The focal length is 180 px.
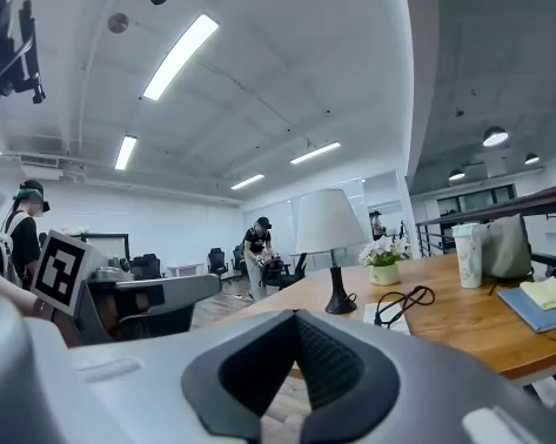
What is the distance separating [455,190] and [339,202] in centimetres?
659.5

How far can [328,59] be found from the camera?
2107mm

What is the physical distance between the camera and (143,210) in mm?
4256

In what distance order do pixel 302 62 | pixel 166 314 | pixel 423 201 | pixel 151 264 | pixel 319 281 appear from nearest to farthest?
pixel 166 314
pixel 319 281
pixel 302 62
pixel 151 264
pixel 423 201

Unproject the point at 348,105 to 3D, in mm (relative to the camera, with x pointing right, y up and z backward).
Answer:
(1403, 2426, -3093)

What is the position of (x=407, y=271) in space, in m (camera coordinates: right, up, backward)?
(0.593, -0.233, -0.680)

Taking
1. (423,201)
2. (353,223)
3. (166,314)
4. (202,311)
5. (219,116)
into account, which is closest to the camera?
(166,314)

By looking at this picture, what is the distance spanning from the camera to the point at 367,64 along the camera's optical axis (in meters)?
2.072

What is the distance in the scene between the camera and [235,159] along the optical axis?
5.002 metres

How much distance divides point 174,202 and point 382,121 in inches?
237.35

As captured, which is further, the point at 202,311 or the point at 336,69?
the point at 202,311

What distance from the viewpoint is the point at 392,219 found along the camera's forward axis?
419.4 centimetres

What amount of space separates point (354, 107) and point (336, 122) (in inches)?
22.85

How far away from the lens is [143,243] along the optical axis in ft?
13.346

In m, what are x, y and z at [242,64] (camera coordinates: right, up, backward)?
(-0.592, 2.407, -2.190)

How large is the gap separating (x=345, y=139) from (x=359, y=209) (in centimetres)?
194.0

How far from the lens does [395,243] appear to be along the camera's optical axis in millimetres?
590

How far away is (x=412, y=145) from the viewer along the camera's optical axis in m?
2.095

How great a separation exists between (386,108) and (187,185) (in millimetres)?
5326

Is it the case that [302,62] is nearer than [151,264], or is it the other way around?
[302,62]

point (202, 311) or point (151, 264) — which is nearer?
point (202, 311)

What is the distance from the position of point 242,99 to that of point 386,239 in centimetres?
346.0

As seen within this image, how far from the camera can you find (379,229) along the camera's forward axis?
13.924 feet
